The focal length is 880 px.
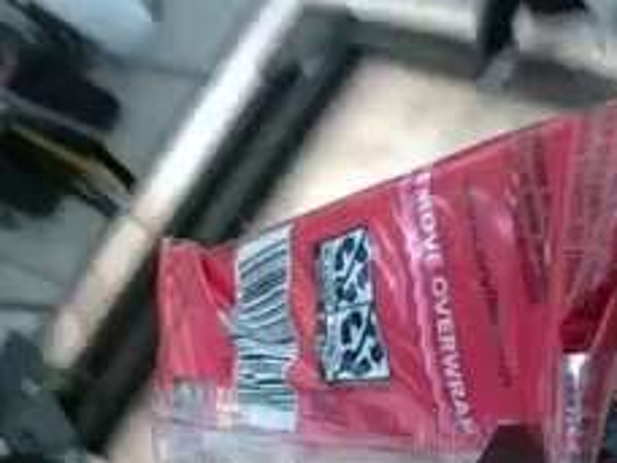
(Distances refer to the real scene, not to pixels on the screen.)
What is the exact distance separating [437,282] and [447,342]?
0.41 inches

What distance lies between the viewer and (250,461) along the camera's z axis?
0.157 m

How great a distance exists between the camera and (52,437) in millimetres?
569

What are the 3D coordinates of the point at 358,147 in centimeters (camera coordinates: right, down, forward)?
(3.3, -5.2, 55.9)

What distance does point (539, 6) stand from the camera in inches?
18.29

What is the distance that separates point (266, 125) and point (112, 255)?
5.99 inches

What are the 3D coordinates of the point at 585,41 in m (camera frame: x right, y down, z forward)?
(0.139, -0.095, 0.434)

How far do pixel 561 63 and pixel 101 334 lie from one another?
0.371m

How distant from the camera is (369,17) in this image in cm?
61.3

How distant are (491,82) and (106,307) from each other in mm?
318

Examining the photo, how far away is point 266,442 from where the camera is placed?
15.9 centimetres

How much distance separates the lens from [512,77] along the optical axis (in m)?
0.475

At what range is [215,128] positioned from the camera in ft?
2.255

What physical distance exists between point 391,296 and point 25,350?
49.6cm

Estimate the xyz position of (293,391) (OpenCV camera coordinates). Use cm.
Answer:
(-0.2, 2.9, 15.9)

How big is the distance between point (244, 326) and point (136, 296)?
48.4 centimetres

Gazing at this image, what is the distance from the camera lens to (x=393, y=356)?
0.474ft

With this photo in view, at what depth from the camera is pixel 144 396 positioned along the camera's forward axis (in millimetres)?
591
